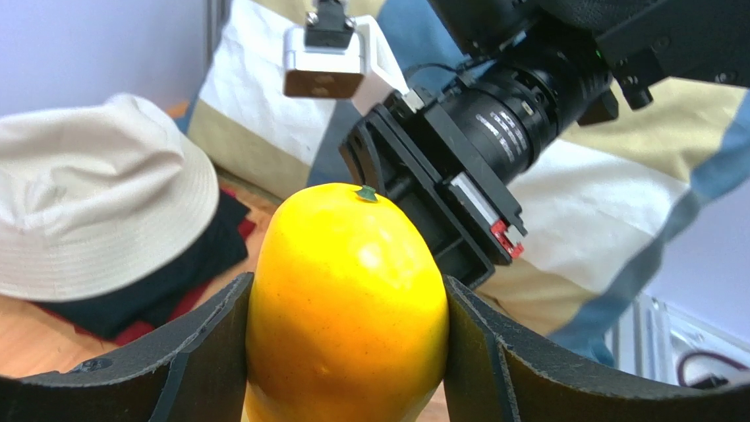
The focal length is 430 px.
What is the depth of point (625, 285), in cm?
45.8
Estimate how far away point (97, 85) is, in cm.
57.8
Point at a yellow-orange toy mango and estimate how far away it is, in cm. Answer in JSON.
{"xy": [348, 320], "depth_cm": 10.9}
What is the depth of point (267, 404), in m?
0.127
